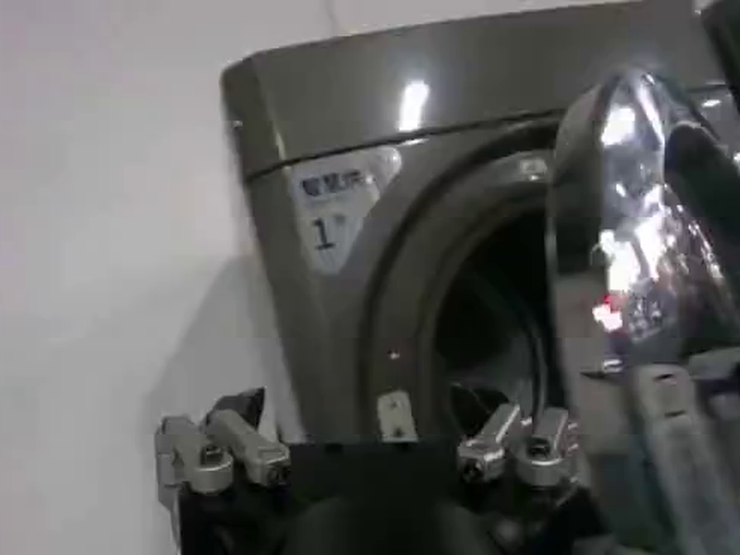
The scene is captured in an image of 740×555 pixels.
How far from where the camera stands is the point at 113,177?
1200 millimetres

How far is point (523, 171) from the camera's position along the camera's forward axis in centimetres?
57.2

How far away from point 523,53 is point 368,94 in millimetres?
213

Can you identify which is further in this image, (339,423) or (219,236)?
(219,236)

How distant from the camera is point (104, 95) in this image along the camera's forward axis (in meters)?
1.224

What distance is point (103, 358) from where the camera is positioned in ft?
3.723

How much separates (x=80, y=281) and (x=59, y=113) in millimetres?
431

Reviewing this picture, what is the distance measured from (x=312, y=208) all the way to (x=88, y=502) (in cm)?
100.3

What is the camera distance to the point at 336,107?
20.64 inches

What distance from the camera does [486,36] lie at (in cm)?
59.4

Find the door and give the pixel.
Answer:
(678, 270)

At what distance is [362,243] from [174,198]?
0.883m

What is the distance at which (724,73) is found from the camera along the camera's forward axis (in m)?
0.703

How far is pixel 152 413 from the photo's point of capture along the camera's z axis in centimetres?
113.4

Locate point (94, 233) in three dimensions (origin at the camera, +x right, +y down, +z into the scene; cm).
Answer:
(-67.7, -10.9, 117.1)

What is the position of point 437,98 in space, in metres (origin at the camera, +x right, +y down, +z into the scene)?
(0.074, -0.197, 0.555)
